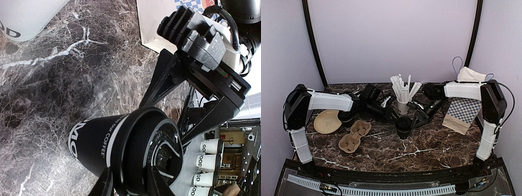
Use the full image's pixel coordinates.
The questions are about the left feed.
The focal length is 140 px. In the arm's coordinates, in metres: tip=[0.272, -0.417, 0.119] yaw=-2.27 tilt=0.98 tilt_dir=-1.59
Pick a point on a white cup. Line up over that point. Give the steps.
White cup: pixel (24, 16)
Spot straight below the gripper: (130, 172)
Offset right in the image ~ -0.078 m
Offset up in the image ~ 0.119 m
Image right, in the arm's axes = (cos(yaw), sin(yaw)) = (cos(-2.27), sin(-2.27)) = (-0.644, -0.765)
Image up, in the arm's axes = (-sin(yaw), cos(yaw)) = (0.765, -0.644)
Move = offset right * image right + offset up * image up = -0.078 * (-0.644, -0.765) + 0.119 * (0.765, -0.644) = (0.141, -0.017) m
Goal = tip + move = (0.272, -0.417) + (0.141, -0.017) = (0.413, -0.434) m
Distance to move = sqrt(0.141**2 + (-0.017)**2) = 0.142 m
Lined up to begin with (within 0.02 m)? 0.142 >= 0.02, so no
